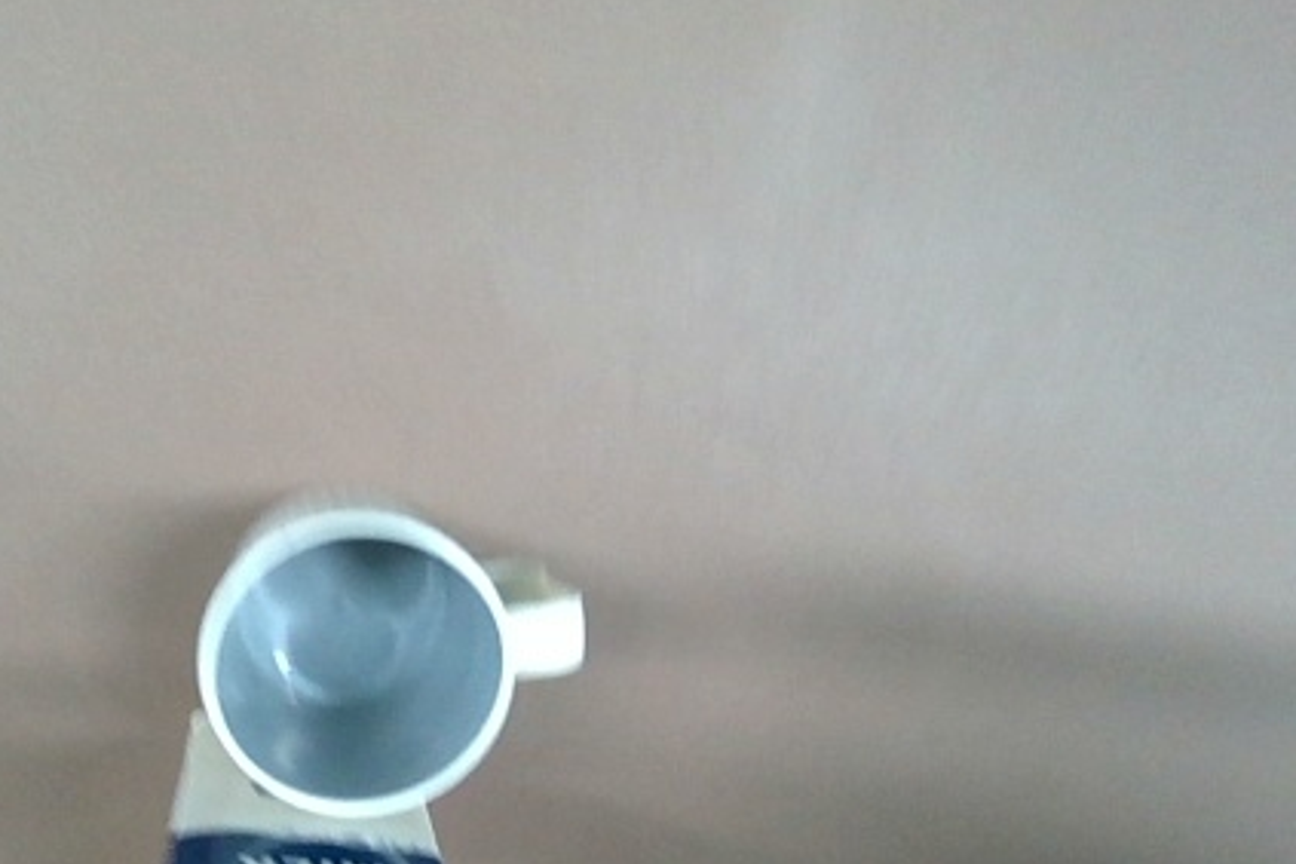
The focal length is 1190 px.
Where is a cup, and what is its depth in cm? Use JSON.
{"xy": [363, 651], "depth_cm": 41.1}
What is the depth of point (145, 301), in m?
0.38
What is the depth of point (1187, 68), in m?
0.42
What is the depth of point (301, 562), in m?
0.40
